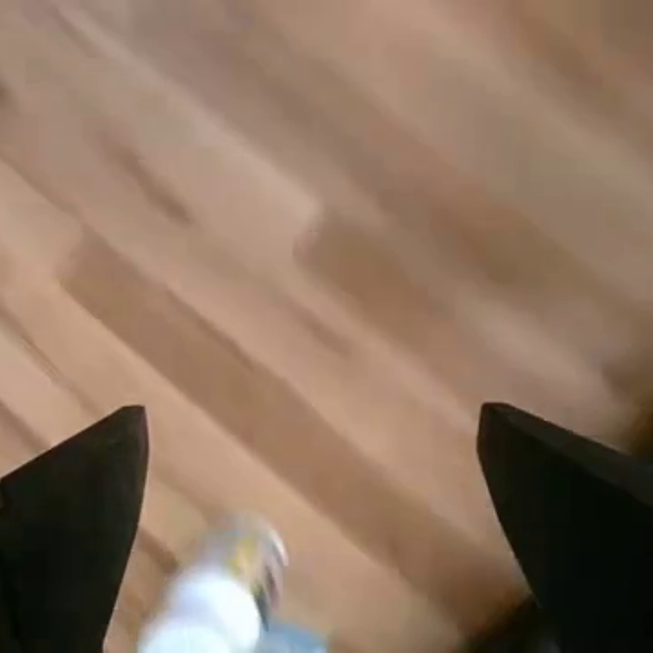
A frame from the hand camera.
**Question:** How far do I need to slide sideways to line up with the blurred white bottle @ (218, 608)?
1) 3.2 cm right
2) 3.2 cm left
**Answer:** 2)

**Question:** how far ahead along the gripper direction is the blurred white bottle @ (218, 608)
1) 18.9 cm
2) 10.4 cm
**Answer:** 2)

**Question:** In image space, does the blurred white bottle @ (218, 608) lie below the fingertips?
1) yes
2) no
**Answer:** 1)

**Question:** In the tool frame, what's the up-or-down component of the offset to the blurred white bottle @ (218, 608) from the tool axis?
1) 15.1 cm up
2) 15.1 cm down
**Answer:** 2)

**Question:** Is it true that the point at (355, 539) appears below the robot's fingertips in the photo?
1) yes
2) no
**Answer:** 1)

